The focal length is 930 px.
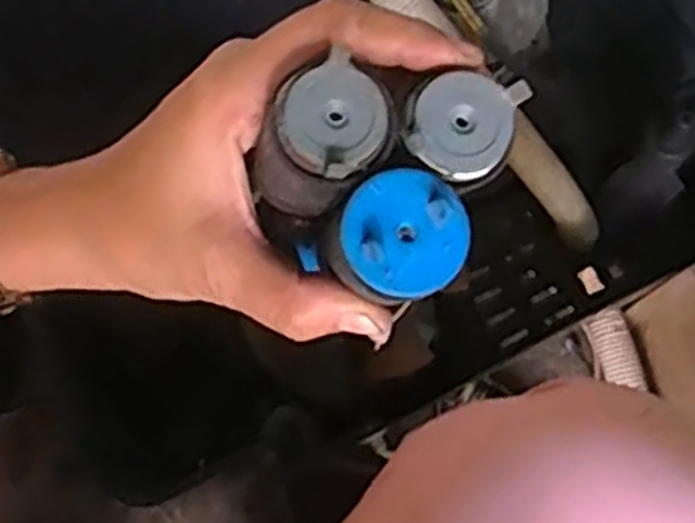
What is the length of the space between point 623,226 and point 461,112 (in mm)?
585

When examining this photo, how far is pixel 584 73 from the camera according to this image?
2.614 ft

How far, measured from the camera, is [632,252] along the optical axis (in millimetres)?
792

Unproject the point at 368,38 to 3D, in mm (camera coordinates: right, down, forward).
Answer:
(6, -62, 252)

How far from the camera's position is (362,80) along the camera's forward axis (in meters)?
0.243

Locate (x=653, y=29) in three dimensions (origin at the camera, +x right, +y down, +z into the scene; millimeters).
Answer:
(283, -216, 857)

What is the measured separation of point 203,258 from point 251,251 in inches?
0.58

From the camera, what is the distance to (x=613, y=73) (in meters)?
0.811

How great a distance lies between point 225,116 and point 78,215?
64 mm

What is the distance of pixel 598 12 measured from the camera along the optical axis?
33.52 inches

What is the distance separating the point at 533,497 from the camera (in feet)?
1.086

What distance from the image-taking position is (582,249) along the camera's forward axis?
2.592ft

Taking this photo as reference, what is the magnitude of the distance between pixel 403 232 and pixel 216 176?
6.4 cm

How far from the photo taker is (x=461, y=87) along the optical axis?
24.9 centimetres

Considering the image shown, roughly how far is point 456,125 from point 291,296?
6.8 cm

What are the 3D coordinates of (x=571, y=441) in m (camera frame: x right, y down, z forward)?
(0.077, 0.061, 0.335)

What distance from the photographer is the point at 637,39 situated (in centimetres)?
84.6
